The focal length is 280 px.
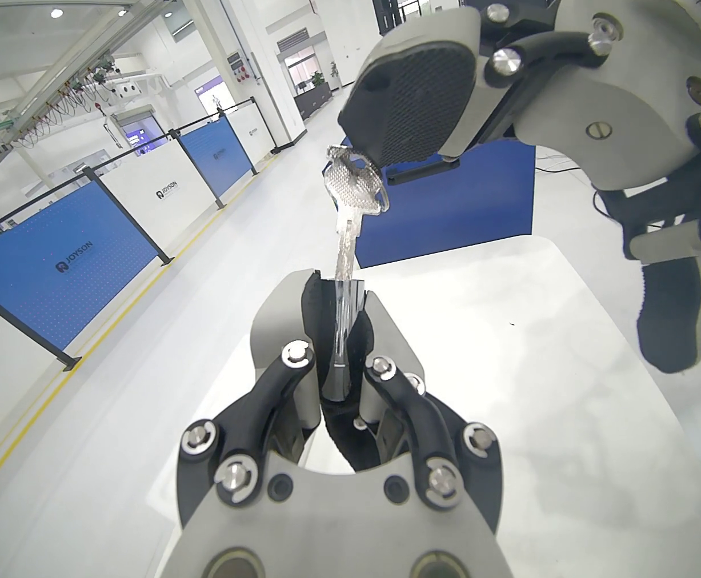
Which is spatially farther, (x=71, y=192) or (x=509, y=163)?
(x=71, y=192)

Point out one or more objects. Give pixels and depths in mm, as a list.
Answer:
- key (356, 184): 119 mm

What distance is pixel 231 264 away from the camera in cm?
246.8

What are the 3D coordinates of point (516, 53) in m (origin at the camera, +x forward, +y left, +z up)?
(0.084, -0.053, 0.075)

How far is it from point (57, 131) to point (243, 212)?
4429 millimetres

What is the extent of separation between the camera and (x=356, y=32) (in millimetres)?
5668

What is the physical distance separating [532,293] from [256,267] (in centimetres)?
213.1

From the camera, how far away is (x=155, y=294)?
2.596 meters

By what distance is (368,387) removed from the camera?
86 millimetres

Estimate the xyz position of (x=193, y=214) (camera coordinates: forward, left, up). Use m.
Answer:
(3.662, 2.161, 1.028)

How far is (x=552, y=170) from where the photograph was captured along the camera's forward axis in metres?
1.834

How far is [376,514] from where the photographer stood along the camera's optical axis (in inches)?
2.05

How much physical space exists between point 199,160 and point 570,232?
174.50 inches

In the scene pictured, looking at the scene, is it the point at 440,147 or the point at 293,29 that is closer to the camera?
the point at 440,147

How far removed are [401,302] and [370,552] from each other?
18.94 inches

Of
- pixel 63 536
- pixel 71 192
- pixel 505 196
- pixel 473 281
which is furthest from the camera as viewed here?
pixel 71 192

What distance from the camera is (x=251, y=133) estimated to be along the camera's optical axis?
5131mm

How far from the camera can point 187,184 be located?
3.614m
